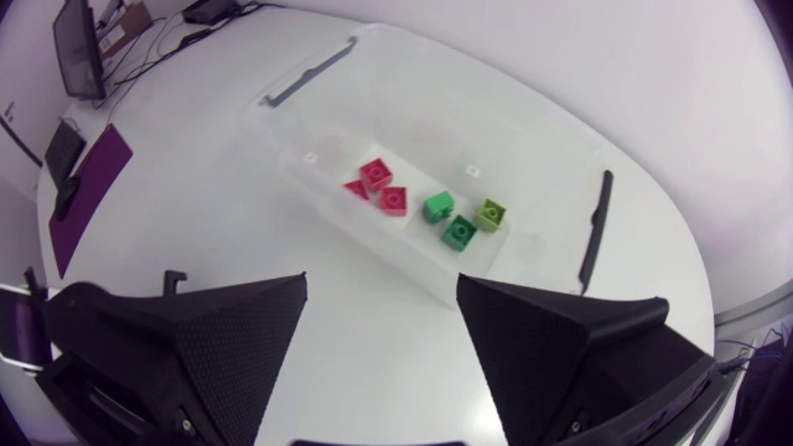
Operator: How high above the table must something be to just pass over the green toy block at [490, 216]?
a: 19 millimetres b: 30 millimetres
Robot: b
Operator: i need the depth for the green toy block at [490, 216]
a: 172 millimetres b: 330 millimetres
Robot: b
